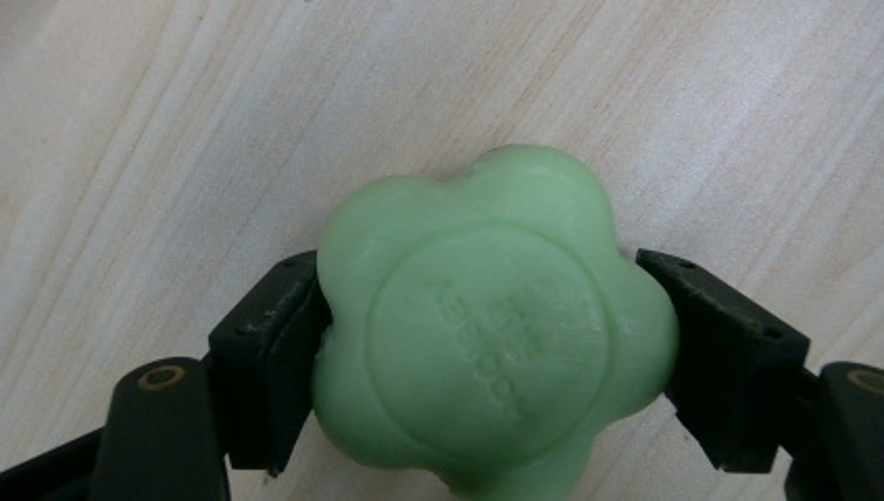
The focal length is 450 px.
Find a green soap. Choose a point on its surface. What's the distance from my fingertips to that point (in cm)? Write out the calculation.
Where the fingertips would meet: pixel (483, 276), depth ≈ 11.2 cm
Green soap: pixel (501, 339), depth ≈ 6.3 cm
Ahead = object depth - fingertip depth = 6.3 - 11.2 = -4.9 cm
Right of the fingertips ≈ -0.2 cm
Down from the fingertips ≈ 0.6 cm
Distance = sqrt(ahead^2 + right^2 + down^2) = sqrt((-4.9)^2 + (-0.2)^2 + 0.6^2) = 4.9 cm
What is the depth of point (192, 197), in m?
0.106
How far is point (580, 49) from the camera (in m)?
0.101
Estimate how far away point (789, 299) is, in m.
0.104
